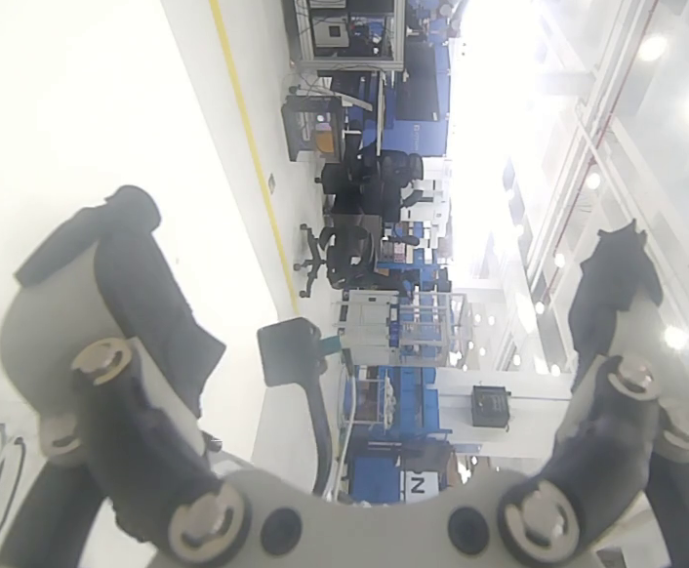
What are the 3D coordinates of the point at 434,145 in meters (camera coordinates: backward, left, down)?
(-4.147, -0.924, -1.414)

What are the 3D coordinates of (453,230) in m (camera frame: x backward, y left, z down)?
(-6.447, -1.692, -0.854)

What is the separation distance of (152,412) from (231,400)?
2.134 ft

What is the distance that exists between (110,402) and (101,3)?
1.363ft

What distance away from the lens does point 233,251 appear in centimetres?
68.8

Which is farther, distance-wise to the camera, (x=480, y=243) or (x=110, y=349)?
(x=480, y=243)

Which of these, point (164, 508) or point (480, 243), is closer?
point (164, 508)

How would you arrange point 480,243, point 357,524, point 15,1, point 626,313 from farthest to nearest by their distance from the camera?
point 480,243
point 15,1
point 626,313
point 357,524

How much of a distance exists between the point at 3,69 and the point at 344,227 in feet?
13.46

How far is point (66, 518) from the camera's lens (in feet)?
0.30

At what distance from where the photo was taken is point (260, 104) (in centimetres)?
266.1

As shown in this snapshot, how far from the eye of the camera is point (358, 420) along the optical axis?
5.92 meters

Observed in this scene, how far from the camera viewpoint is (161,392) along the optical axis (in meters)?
0.09

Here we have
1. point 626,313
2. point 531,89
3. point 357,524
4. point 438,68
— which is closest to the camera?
point 357,524

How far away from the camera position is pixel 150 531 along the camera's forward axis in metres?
0.08

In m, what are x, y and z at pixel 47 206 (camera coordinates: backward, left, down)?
(-0.338, 0.216, -0.061)

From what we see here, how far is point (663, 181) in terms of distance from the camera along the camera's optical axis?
4493 millimetres

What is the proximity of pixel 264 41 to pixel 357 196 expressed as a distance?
2.03m

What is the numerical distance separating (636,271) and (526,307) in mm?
7005

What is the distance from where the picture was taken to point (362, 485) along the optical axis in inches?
222.43

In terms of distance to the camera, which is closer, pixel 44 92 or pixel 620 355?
pixel 620 355

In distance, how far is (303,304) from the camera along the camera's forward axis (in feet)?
13.94

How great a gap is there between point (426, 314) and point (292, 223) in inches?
120.89
